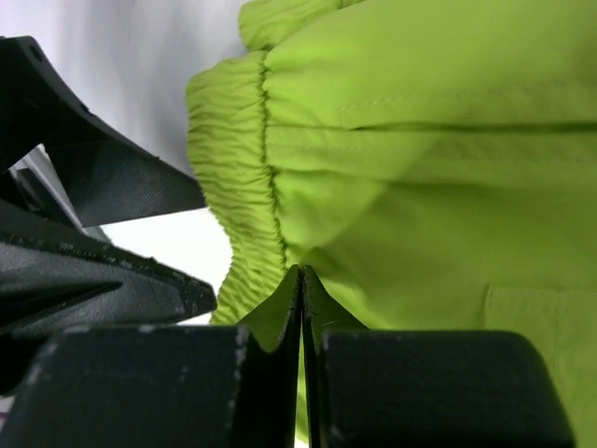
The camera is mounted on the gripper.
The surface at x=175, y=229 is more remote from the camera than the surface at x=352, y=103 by 5.5 inches.
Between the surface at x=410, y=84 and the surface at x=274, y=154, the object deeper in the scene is the surface at x=274, y=154.
